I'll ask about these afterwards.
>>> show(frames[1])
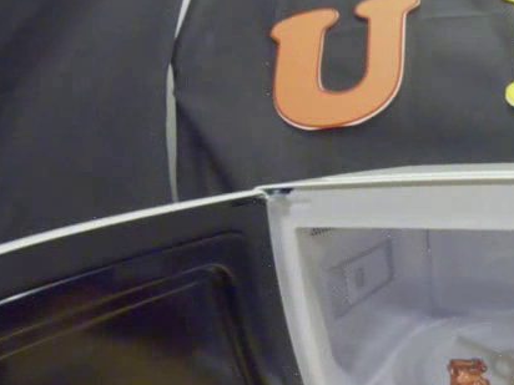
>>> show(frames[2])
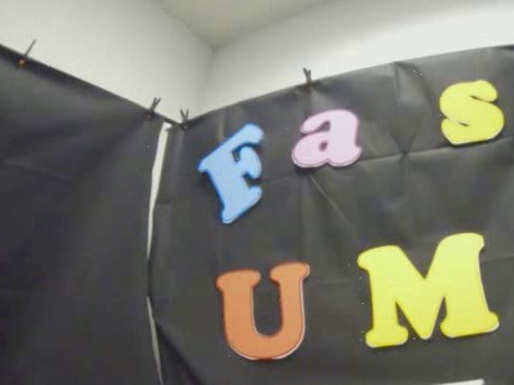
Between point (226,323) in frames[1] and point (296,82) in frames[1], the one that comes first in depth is point (226,323) in frames[1].
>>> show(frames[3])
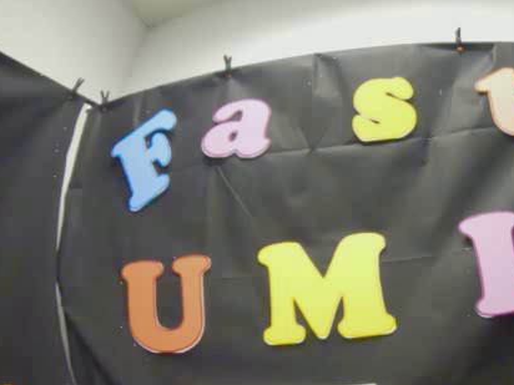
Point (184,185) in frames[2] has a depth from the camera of 142 cm.
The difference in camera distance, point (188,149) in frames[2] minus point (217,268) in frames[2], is 25 cm.
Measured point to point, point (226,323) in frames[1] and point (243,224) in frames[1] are 8 cm apart.
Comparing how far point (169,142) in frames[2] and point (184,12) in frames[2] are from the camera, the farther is point (184,12) in frames[2].
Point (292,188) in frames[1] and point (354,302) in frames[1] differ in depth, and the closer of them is point (292,188) in frames[1].
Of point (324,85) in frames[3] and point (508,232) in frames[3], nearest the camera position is point (508,232) in frames[3].
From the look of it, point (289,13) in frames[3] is 171 cm from the camera.
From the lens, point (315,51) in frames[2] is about 175 cm away.
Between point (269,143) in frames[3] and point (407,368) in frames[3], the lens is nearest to point (407,368) in frames[3].
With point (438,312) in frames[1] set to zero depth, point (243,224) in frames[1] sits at -16 cm.
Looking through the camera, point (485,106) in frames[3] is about 99 cm away.
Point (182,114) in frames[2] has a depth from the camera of 159 cm.
